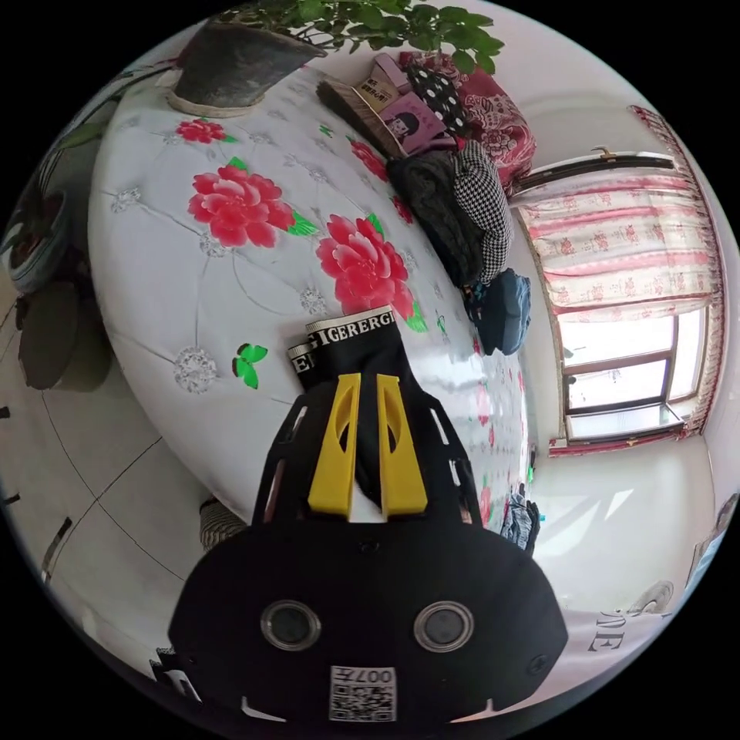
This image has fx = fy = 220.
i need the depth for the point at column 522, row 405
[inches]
65.1 in.
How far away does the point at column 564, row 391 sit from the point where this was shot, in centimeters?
182.3 cm.
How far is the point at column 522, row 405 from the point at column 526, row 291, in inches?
53.0 in.
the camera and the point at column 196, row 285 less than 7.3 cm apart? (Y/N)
N.
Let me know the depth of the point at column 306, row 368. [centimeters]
22.1 cm.
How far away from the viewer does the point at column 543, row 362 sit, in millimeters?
1808 mm.
